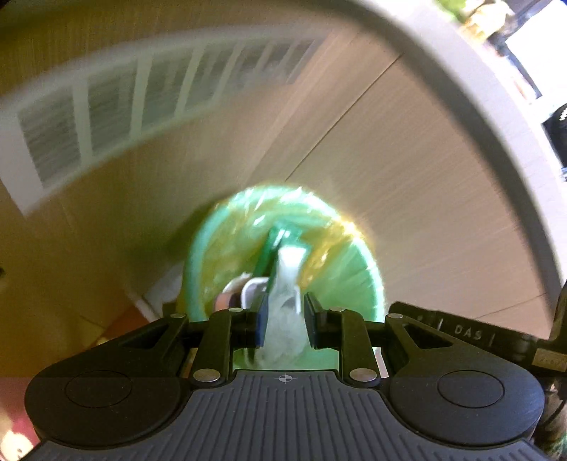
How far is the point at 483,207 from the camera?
30.9 centimetres

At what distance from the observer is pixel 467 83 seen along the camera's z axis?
0.729ft

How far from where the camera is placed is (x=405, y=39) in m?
0.228

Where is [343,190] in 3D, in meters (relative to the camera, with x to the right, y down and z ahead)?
(0.104, -0.079, 0.456)

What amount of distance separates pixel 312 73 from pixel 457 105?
0.191 meters

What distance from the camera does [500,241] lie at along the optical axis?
30.9cm

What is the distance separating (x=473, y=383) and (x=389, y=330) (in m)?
0.040

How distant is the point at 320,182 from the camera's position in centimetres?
47.0

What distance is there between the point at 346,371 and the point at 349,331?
2.5 cm

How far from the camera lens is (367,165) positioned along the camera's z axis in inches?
15.74

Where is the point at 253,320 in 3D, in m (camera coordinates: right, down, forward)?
(-0.013, 0.034, 0.102)

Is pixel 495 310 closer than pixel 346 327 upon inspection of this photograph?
No

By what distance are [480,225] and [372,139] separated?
0.216 meters

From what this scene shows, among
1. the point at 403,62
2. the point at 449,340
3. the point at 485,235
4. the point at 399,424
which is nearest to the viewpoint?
the point at 399,424

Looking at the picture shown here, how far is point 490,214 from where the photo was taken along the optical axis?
0.305 m

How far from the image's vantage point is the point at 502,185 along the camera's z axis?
0.887 feet

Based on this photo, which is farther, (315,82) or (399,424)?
(315,82)

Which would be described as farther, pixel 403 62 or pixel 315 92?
pixel 315 92

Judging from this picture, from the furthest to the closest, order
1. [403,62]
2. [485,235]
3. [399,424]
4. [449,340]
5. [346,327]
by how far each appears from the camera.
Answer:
[485,235] > [403,62] > [346,327] > [449,340] > [399,424]

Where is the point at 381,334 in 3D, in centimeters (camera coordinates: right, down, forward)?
(3.6, 3.6, 8.8)

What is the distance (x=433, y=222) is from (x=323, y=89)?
0.270 m

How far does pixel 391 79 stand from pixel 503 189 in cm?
21.7

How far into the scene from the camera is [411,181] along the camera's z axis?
14.72 inches
